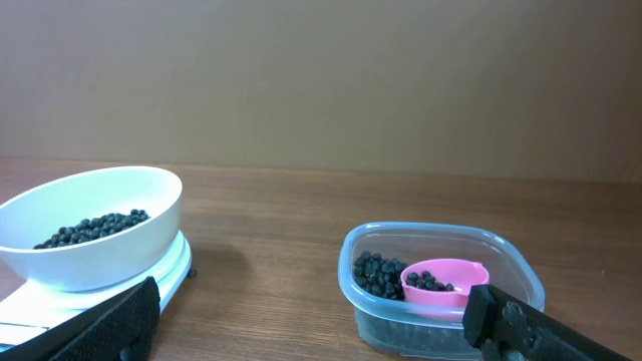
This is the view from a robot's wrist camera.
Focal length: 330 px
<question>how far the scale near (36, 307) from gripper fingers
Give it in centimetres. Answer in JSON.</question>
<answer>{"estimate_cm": 34.1}</answer>
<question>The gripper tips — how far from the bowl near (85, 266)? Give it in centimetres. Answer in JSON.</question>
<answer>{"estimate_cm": 26.0}</answer>
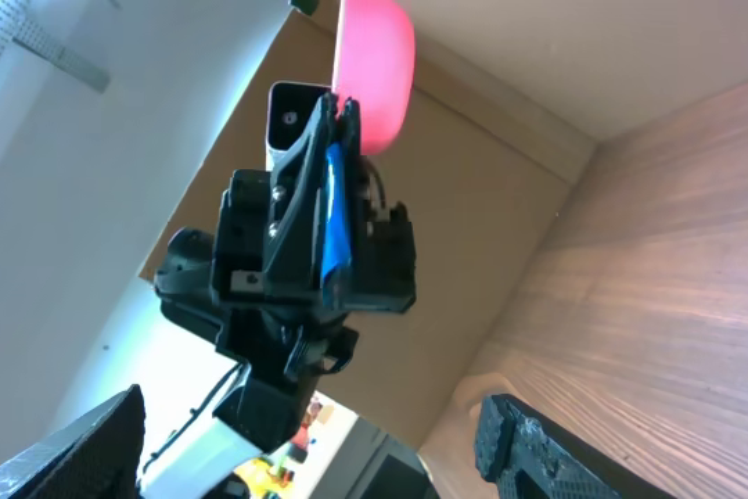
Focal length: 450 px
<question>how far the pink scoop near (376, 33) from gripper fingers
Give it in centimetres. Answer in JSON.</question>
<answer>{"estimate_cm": 15.0}</answer>
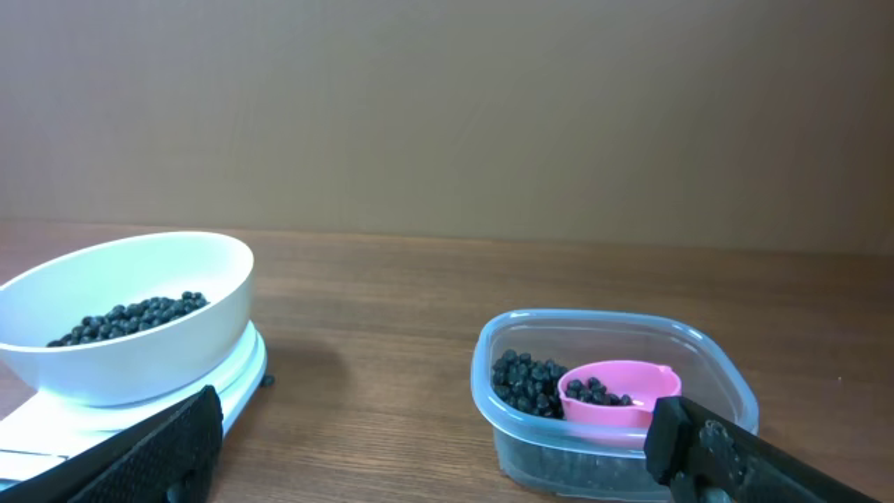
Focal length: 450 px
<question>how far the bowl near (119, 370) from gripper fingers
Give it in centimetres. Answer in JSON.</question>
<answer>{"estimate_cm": 26.0}</answer>
